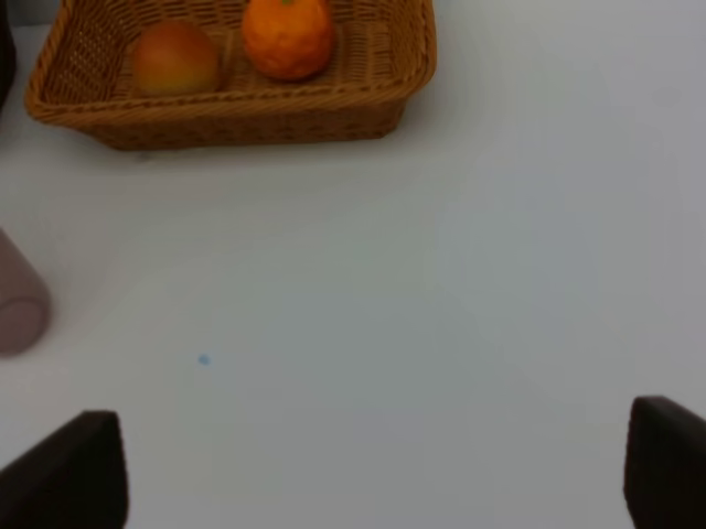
| the spot at (648, 435) depth (from camera) | 110 mm |
| the spot at (71, 453) depth from viewpoint | 100 mm |
| which farther the spot at (577, 19) or the spot at (70, 265) | the spot at (577, 19) |
| the spot at (630, 214) camera depth | 456 mm |
| Distance (the spot at (630, 214), the spot at (70, 265)) | 389 mm |
| farther object (the spot at (122, 304) | the spot at (342, 427)) | the spot at (122, 304) |
